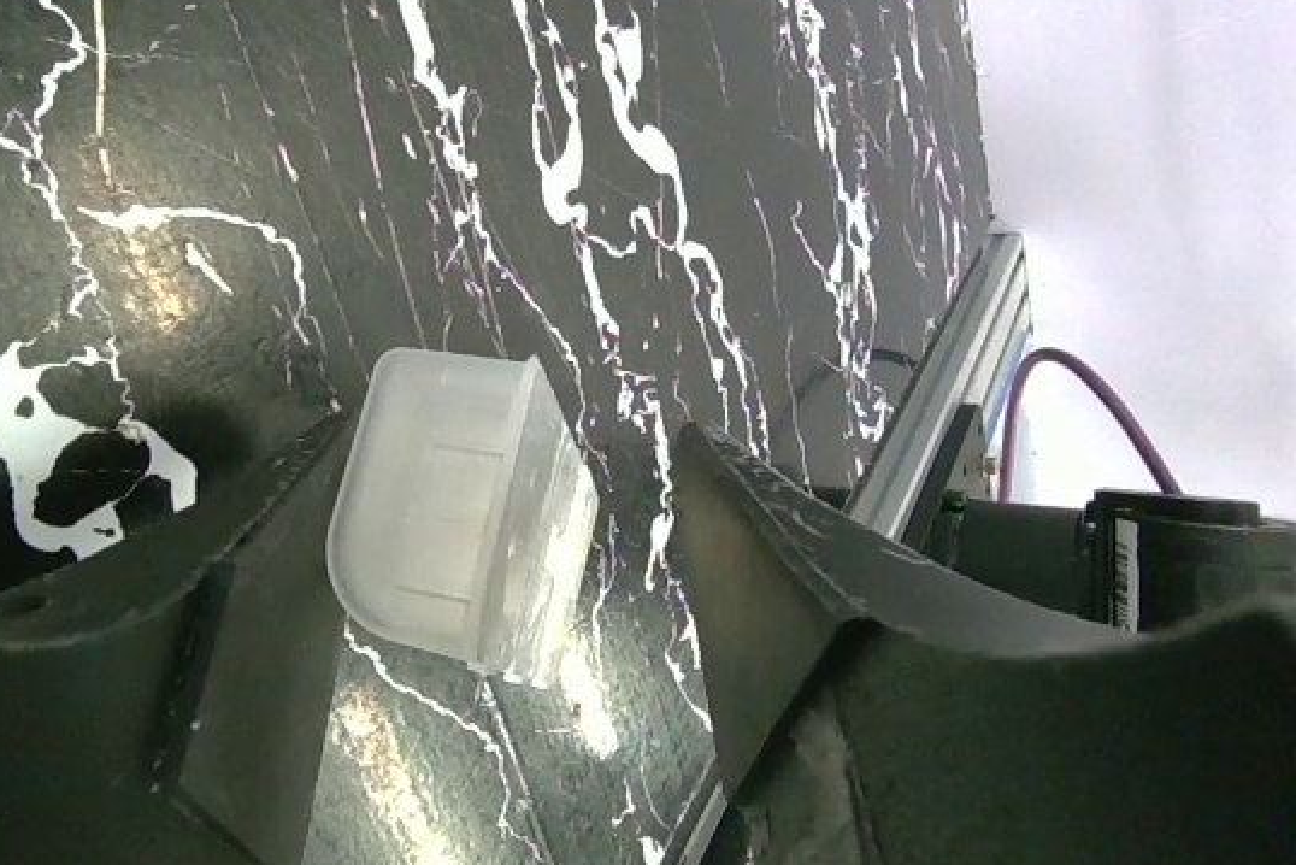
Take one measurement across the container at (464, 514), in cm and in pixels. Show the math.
Real size ≈ 4.3 cm
Edge pixels: (431, 651), (503, 361)
Size in the image = sqrt((503 - 431)^2 + (651 - 361)^2) = 299 px
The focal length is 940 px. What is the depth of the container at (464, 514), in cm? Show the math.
Depth = focal length * real size / size in the image = 940 * 4.3 / 299 = 13.5 cm
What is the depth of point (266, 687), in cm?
9.8
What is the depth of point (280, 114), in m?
0.158
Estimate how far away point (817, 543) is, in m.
0.094
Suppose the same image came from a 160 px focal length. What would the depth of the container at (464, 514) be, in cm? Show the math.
Depth = focal length * real size / size in the image = 160 * 4.3 / 299 = 2.3 cm
